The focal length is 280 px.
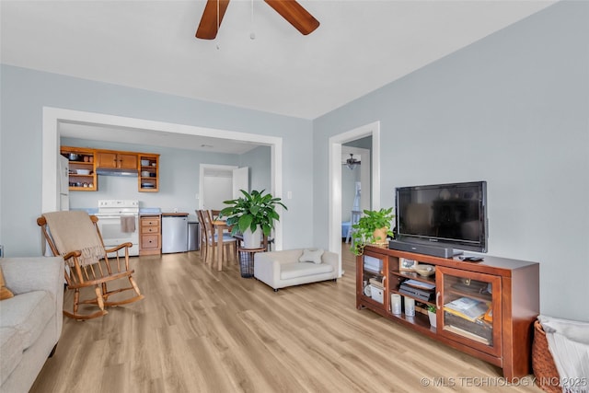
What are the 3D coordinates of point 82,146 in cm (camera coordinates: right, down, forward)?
(-439, -103, 585)

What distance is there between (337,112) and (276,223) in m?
1.92

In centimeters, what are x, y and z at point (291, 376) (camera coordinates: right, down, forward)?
(-2, 115, 180)

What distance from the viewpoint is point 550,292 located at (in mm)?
1993

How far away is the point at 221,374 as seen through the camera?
1.82 m

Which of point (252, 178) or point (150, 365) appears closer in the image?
point (150, 365)

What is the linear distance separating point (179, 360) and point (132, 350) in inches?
17.1

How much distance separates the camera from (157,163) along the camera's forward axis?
6391mm

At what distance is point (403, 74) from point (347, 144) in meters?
2.67

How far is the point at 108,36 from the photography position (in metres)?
2.42

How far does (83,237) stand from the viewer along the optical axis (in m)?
2.98

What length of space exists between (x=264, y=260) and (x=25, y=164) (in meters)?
2.78

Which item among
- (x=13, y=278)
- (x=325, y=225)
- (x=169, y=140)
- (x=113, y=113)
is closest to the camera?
(x=13, y=278)

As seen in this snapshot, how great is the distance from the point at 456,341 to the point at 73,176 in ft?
22.6

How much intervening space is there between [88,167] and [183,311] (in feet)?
15.2

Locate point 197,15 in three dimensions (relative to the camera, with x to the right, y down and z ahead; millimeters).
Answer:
(-733, -1369, 2137)

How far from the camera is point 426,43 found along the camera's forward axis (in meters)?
2.52

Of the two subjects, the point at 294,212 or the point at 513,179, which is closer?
the point at 513,179

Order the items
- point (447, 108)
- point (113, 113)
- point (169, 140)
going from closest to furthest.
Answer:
point (447, 108), point (113, 113), point (169, 140)

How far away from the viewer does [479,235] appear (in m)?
2.01

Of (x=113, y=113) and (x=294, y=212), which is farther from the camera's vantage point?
(x=294, y=212)

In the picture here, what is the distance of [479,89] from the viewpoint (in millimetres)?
2432

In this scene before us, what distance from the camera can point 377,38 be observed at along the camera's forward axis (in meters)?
2.44
